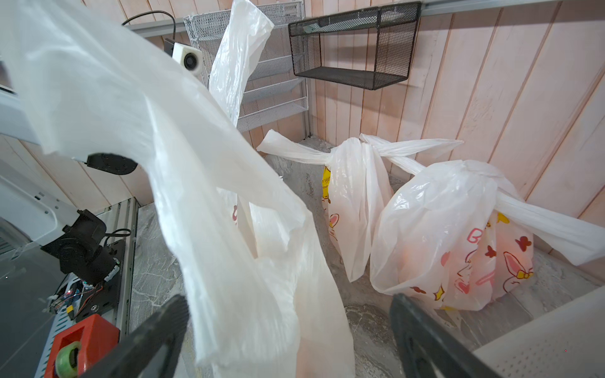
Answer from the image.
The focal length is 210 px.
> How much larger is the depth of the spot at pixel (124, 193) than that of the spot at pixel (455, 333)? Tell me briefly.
421 millimeters behind.
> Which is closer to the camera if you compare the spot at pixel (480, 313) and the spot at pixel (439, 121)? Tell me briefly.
The spot at pixel (480, 313).
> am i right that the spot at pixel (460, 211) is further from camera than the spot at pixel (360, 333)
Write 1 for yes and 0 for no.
0
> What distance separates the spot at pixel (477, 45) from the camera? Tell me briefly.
397 millimeters.
